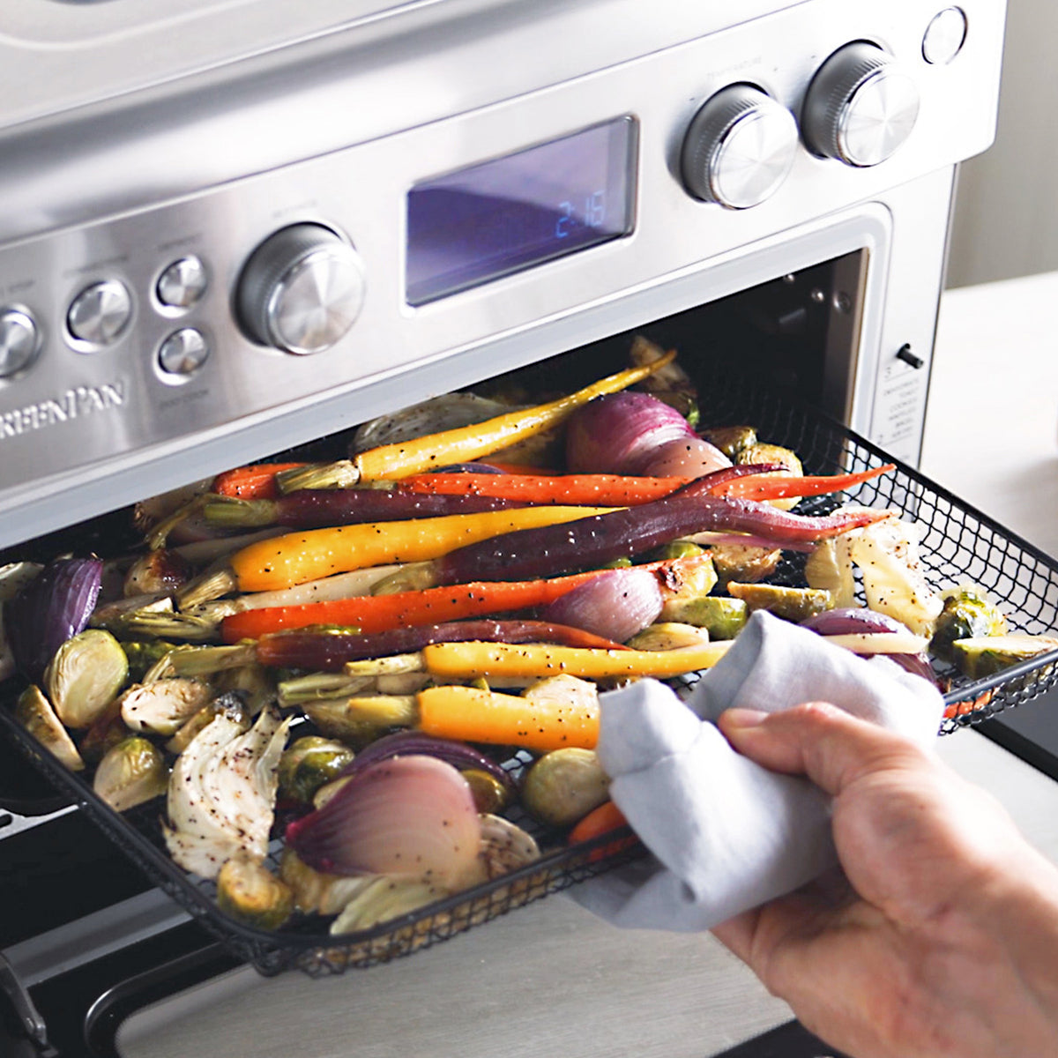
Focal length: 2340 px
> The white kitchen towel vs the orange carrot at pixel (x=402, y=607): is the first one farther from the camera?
no
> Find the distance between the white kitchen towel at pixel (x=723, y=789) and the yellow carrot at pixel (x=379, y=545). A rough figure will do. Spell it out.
twenty-one centimetres
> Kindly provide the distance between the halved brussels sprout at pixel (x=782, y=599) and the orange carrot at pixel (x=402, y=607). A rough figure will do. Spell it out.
fourteen centimetres
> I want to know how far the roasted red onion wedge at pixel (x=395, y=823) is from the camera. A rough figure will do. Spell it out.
seventy-one centimetres
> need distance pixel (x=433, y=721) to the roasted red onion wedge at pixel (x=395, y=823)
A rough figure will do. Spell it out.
six centimetres
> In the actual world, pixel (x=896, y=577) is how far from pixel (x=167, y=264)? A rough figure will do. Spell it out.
twenty-nine centimetres
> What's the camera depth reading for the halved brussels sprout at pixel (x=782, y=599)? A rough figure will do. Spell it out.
eighty-four centimetres
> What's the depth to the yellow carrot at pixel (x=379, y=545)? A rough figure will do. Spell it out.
eighty-five centimetres
